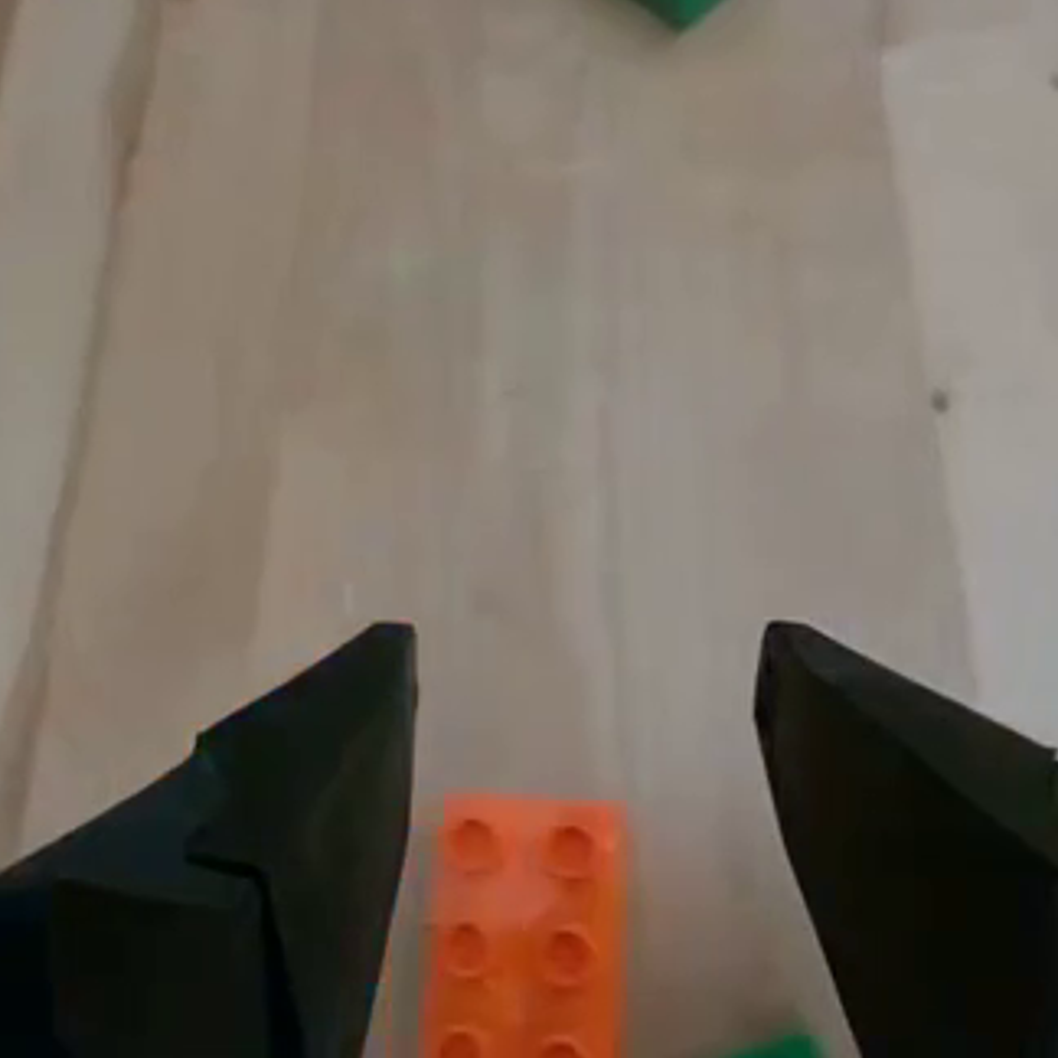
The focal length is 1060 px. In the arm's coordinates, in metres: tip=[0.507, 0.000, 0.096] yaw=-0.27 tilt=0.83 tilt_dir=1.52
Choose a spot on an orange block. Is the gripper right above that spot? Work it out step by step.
Orange block: pixel (530, 896)
Where the gripper would land: (674, 796)
Offset right in the picture ~ -0.023 m
Offset up in the picture ~ -0.018 m
Picture right, in the arm's axes = (cos(yaw), sin(yaw)) = (cos(-0.27), sin(-0.27)) = (0.964, -0.267)
Picture up, in the arm's axes = (-sin(yaw), cos(yaw)) = (0.267, 0.964)
Move = offset right * picture right + offset up * picture up = -0.023 * (0.964, -0.267) + (-0.018) * (0.267, 0.964) = (-0.027, -0.011) m
Goal = tip + move = (0.507, 0.000) + (-0.027, -0.011) = (0.480, -0.011) m
Length of the move = sqrt((-0.027)**2 + (-0.011)**2) = 0.029 m
Lined up (within 0.02 m)? 0.029 >= 0.02, so no
